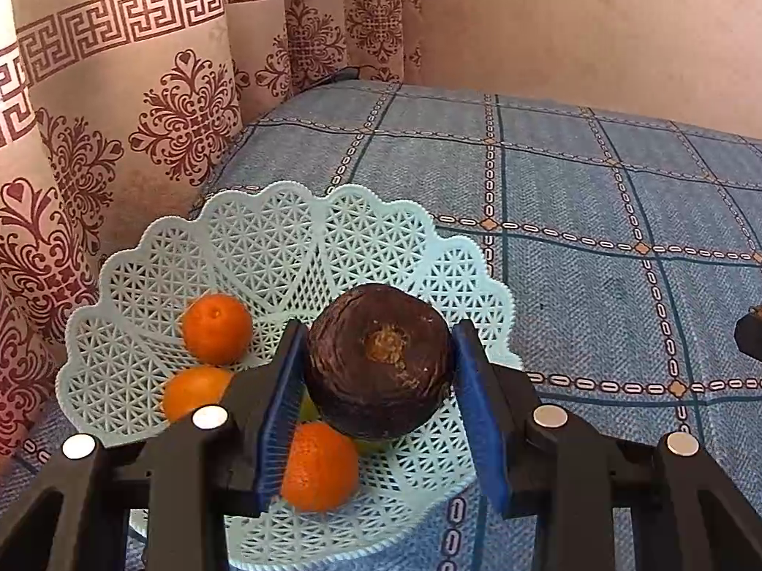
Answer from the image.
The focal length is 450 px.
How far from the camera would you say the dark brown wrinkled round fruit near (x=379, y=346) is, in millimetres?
I'd estimate 105 mm.
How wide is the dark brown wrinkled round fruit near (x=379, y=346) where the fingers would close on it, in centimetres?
That'd be about 3.5 cm.
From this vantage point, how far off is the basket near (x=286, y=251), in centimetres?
27.2 cm, roughly.
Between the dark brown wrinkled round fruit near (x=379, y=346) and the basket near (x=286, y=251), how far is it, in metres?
That's roughly 0.177 m.
